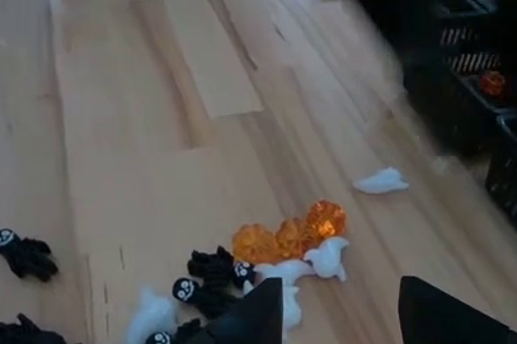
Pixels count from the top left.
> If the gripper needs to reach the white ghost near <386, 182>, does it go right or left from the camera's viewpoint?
right
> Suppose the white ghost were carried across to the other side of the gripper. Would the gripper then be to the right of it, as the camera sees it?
yes
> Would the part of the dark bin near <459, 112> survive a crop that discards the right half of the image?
no
